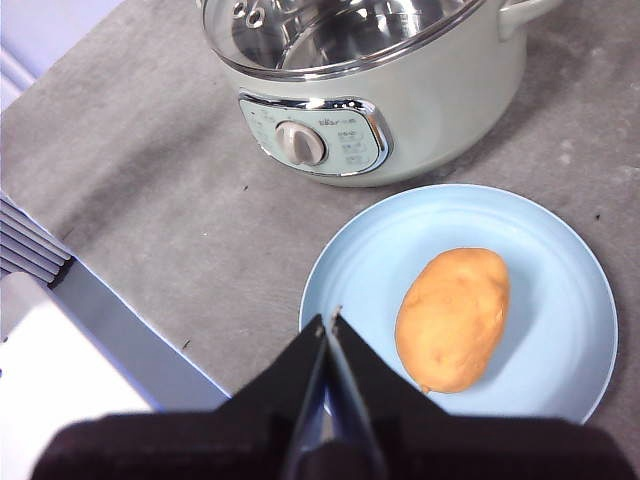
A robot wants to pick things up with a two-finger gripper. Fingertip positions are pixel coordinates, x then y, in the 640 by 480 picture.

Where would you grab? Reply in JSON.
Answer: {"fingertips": [[397, 291], [517, 351]]}

